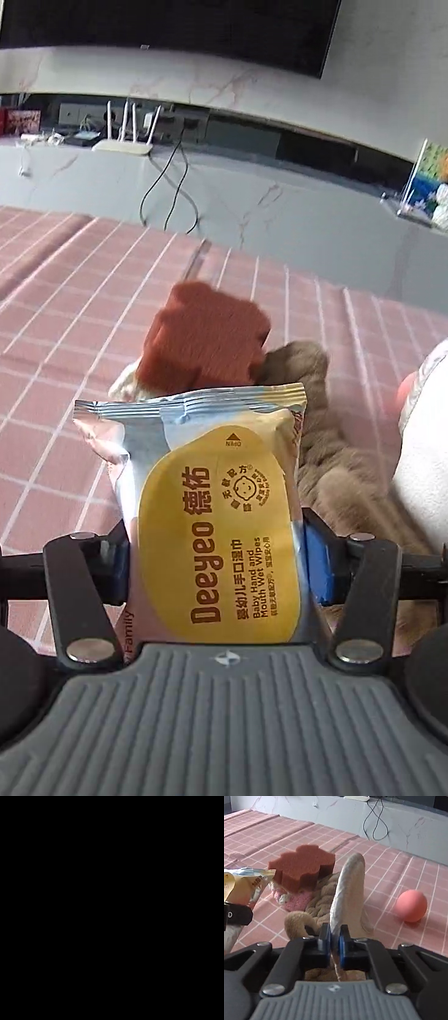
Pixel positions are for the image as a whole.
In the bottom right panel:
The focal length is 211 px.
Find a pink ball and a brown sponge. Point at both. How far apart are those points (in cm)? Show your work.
Pink ball: pixel (412, 905), depth ~ 30.1 cm
Brown sponge: pixel (303, 867), depth ~ 32.3 cm
Offset in the image plane ~ 17.5 cm
Depth offset = 32.3 - 30.1 = 2.2 cm
Straight-line distance = sqrt(offset in the image plane**2 + depth offset**2) = sqrt(17.5**2 + 2.2**2) = 17.6 cm
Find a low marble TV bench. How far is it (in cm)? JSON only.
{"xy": [395, 819], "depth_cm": 142.0}
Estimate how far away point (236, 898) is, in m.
0.181
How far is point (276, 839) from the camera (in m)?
0.578
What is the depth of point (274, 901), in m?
0.354
